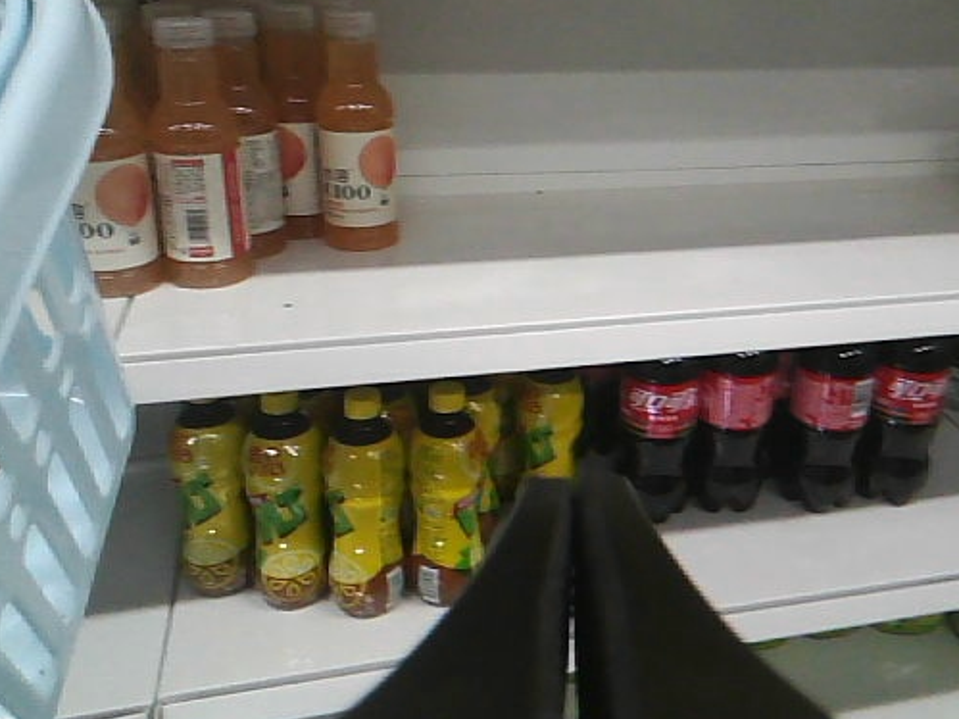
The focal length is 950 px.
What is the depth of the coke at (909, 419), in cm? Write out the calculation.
True size ≈ 7.2 cm
Endpoints: (872, 410), (937, 426)
Apparent size = √((937 − 872)² + (426 − 410)²) = 67 px
Distance = focal length × true size ÷ apparent size = 950 × 7.2 ÷ 67 = 102.1 cm
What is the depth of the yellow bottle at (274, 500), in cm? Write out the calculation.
True size ≈ 5.7 cm
Endpoints: (250, 502), (321, 499)
Apparent size = √((321 − 250)² + (502 − 499)²) = 71 px
Distance = focal length × true size ÷ apparent size = 950 × 5.7 ÷ 71 = 76.3 cm
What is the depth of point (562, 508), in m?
0.10
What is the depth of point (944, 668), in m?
1.15
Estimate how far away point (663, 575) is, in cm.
9.1
